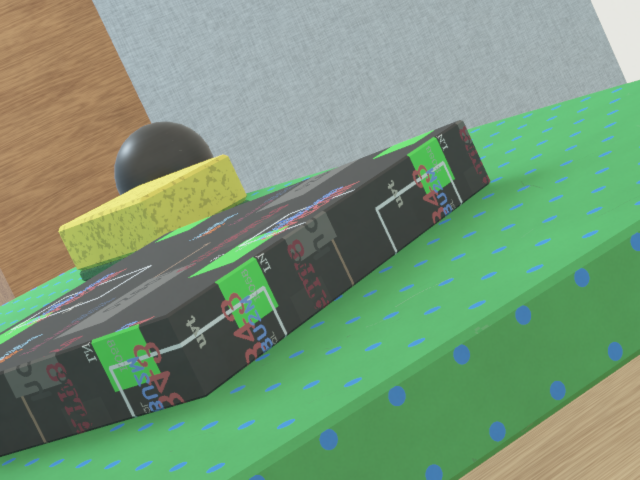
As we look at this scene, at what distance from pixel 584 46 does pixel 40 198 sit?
3.562m

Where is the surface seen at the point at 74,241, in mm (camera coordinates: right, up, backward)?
(-136, -1, -924)

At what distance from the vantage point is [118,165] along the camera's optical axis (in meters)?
1.008

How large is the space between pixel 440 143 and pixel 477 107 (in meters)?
4.367

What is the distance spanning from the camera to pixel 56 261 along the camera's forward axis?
2.115 m

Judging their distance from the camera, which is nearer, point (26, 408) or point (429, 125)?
point (26, 408)

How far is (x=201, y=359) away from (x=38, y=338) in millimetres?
97

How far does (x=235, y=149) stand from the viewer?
4.152 m

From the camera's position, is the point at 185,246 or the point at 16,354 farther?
the point at 185,246

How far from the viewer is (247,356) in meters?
0.480

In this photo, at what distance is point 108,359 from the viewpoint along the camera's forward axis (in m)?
0.478

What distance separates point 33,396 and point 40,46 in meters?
1.684

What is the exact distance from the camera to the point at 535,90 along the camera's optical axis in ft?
16.906

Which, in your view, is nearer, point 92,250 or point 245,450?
point 245,450

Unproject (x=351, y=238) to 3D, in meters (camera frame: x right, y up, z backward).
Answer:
(0.010, 0.000, -0.532)

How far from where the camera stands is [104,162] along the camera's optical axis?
216.2cm

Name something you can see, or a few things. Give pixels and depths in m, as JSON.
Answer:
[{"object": "sponge", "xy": [150, 214], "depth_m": 0.860}]

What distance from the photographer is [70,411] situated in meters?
0.494
